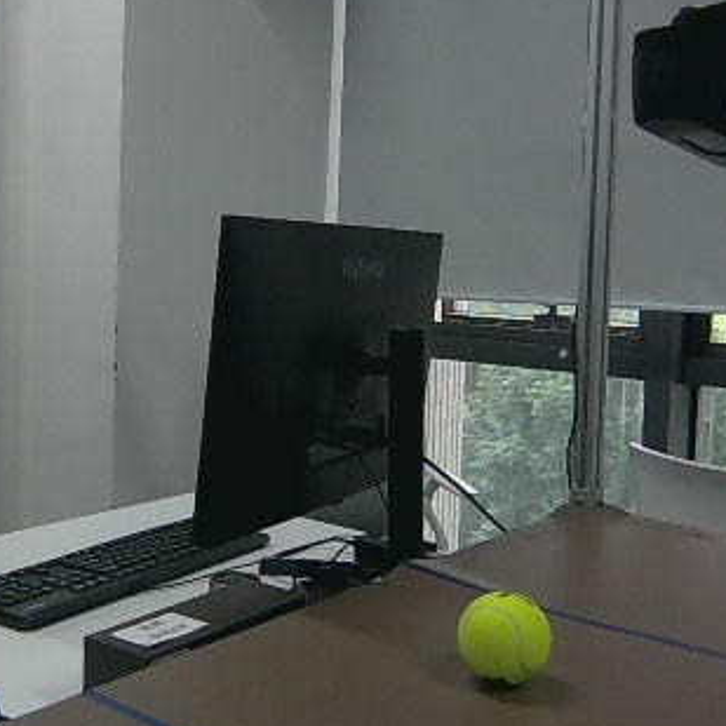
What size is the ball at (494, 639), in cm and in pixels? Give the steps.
Physical span: about 6.9 cm
Edge pixels: (456, 639), (550, 639)
Span in the image = 550 - 456 = 94 px
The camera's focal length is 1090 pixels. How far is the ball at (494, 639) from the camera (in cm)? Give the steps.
Distance from the camera = focal length * physical span / span in the image = 1090 * 6.9 / 94 = 80.0 cm
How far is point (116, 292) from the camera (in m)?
2.310
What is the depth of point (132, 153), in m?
2.333
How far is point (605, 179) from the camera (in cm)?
159.1
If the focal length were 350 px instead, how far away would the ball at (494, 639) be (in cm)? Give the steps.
Distance from the camera = focal length * physical span / span in the image = 350 * 6.9 / 94 = 25.7 cm
